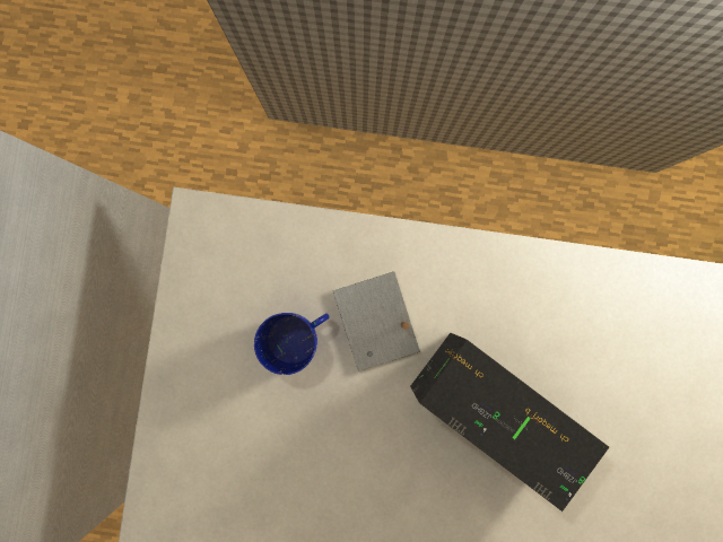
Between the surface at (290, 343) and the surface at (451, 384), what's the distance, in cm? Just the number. 28.2
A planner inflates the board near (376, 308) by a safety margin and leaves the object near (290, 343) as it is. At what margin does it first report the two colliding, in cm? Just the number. 2.6
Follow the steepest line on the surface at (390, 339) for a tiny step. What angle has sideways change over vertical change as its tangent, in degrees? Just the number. 90
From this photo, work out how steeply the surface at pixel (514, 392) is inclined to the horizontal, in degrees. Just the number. 0
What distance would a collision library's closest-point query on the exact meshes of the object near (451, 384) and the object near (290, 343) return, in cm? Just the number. 15.9
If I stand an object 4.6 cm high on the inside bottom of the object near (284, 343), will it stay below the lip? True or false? True
